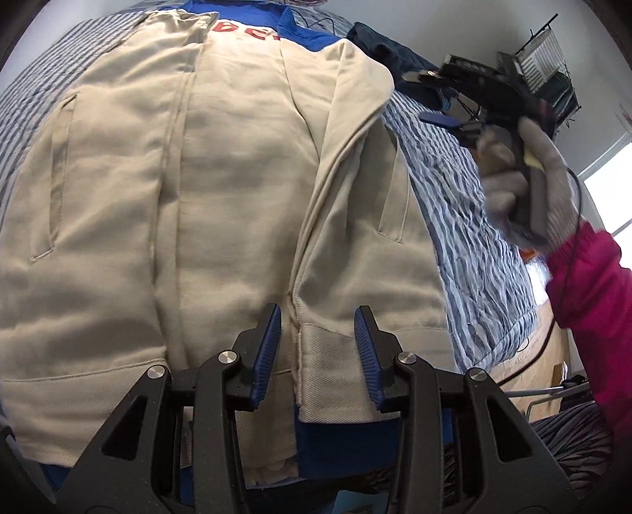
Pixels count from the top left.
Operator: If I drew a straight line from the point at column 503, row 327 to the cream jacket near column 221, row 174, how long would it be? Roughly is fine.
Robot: 0.33 m
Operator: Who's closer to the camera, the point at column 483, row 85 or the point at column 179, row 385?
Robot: the point at column 179, row 385
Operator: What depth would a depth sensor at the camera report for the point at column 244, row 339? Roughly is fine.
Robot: 0.09 m
